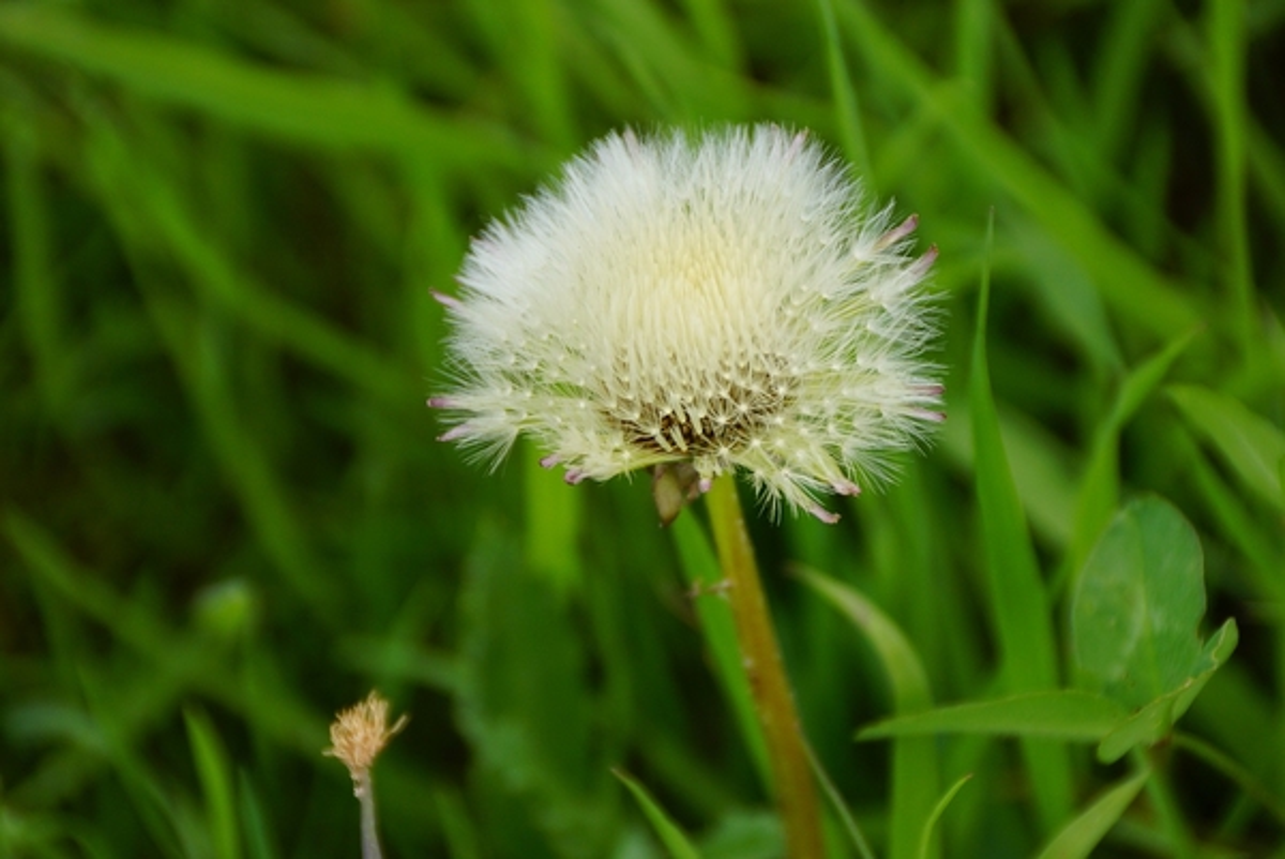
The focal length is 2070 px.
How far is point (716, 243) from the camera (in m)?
0.156
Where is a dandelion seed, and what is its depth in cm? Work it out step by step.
Pixel: (697, 318)
Edge pixels: (444, 305), (932, 330)
Size in the image = sqrt((932 - 444)^2 + (330 - 305)^2) = 489 px
True size ≈ 3.7 cm
Depth = focal length * true size / size in the image = 2070 * 3.7 / 489 = 15.7 cm
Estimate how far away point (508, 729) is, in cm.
19.6
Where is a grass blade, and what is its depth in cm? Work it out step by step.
Pixel: (1011, 575)
Edge pixels: (990, 223), (1054, 823)
Size in the image = sqrt((1054 - 990)^2 + (823 - 223)^2) = 603 px
True size ≈ 5.0 cm
Depth = focal length * true size / size in the image = 2070 * 5.0 / 603 = 17.2 cm
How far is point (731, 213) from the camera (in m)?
0.159
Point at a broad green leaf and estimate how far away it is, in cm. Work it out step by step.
Pixel: (1014, 718)
Edge pixels: (857, 735), (1125, 712)
Size in the image = sqrt((1125 - 857)^2 + (735 - 712)^2) = 269 px
True size ≈ 2.0 cm
Depth = focal length * true size / size in the image = 2070 * 2.0 / 269 = 15.4 cm
